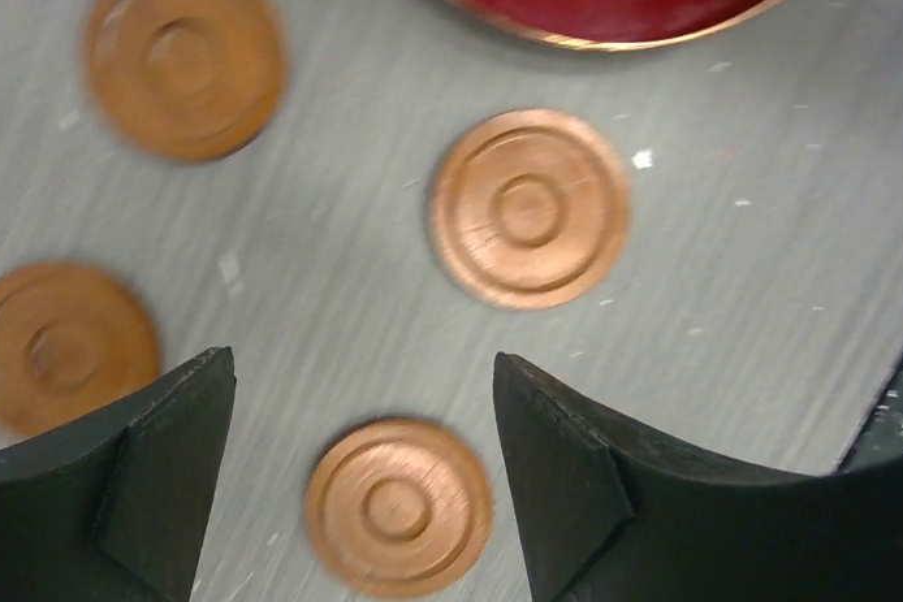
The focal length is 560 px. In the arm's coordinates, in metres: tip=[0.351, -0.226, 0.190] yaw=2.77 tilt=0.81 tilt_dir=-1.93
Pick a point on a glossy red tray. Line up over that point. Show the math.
Glossy red tray: at (587, 13)
Going straight down, the gripper lands at: (370, 306)
Offset right in the picture: about 0.119 m
Offset up in the picture: about 0.162 m
Picture right, in the arm's axes = (cos(yaw), sin(yaw)) = (cos(2.77), sin(2.77)) = (-0.932, 0.363)
Picture up, in the arm's axes = (-sin(yaw), cos(yaw)) = (-0.363, -0.932)
Move = offset right * picture right + offset up * picture up = 0.119 * (-0.932, 0.363) + 0.162 * (-0.363, -0.932) = (-0.170, -0.108) m
Goal = tip + move = (0.351, -0.226) + (-0.170, -0.108) = (0.181, -0.334) m
Length of the move = sqrt((-0.170)^2 + (-0.108)^2) = 0.201 m
Already lined up (within 0.02 m)? 0.201 >= 0.02, so no
